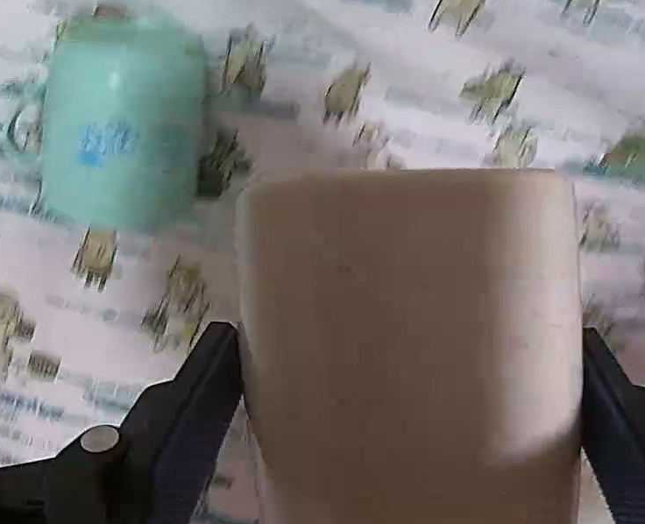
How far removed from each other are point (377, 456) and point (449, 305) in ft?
0.10

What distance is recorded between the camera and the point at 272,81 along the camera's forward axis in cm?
30.9

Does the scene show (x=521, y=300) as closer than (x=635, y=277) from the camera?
Yes

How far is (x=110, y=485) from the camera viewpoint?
0.245 feet

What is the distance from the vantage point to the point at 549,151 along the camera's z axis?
35.0cm

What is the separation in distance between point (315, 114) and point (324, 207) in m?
0.25

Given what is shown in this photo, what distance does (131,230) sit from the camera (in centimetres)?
26.6

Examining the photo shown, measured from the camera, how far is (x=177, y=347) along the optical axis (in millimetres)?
254

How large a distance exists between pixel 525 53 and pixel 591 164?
0.13m

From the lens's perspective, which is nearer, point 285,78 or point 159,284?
point 159,284

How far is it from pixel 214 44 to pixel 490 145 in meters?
0.19

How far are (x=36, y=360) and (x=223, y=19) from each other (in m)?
0.20

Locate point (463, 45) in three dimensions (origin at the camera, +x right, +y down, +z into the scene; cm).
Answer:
(7.7, -12.0, 27.5)

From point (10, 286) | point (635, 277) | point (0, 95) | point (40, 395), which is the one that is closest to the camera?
point (40, 395)

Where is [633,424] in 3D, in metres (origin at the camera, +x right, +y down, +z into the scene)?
(0.051, 0.029, 0.077)

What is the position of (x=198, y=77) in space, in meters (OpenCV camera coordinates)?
(-0.065, -0.091, 0.257)

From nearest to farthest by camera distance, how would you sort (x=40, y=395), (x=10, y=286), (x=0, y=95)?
(x=40, y=395) < (x=10, y=286) < (x=0, y=95)

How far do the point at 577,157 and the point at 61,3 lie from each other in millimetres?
356

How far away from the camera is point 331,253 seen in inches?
3.55

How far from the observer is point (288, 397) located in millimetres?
95

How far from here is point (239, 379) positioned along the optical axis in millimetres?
113

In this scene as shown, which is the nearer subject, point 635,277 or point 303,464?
point 303,464

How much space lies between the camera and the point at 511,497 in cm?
8.9
